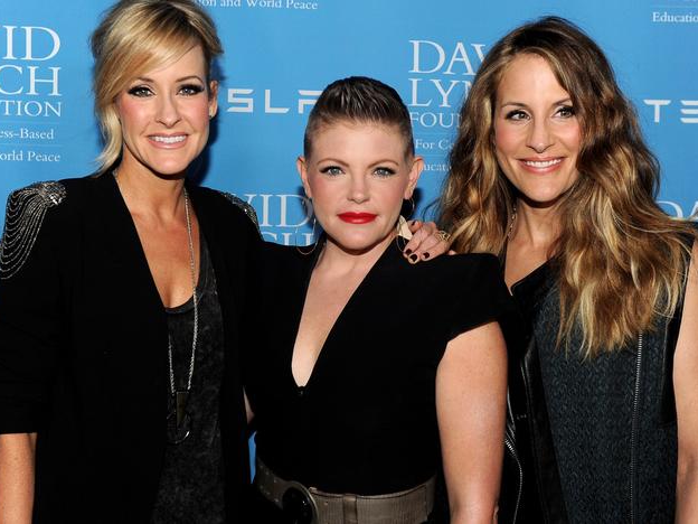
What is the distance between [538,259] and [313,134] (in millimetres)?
725

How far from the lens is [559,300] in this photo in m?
2.26

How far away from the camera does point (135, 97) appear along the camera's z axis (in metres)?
2.32

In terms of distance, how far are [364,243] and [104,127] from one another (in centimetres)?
82

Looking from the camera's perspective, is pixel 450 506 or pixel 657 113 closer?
pixel 450 506

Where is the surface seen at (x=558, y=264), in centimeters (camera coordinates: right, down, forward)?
(54, 1, 231)

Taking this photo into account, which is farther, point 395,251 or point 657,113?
point 657,113

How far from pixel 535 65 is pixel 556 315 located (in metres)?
0.65

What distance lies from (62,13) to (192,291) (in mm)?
1106

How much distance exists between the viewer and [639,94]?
298 cm

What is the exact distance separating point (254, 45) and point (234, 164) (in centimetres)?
39

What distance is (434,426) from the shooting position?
81.6 inches

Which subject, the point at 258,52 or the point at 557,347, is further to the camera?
the point at 258,52

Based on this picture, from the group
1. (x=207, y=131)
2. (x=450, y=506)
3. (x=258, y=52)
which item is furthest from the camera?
(x=258, y=52)

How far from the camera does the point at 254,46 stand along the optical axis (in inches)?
115

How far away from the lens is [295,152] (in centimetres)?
298

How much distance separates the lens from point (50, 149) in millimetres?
2921

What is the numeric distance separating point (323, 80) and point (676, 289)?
1.35 metres

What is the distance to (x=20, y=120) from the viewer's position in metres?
2.90

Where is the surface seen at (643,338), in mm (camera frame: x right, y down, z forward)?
(719, 187, 2177)

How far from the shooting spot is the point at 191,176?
2.95m

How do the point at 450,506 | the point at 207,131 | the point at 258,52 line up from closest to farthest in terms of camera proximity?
the point at 450,506 < the point at 207,131 < the point at 258,52

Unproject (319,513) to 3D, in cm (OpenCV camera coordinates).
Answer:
(-7, 57, 203)
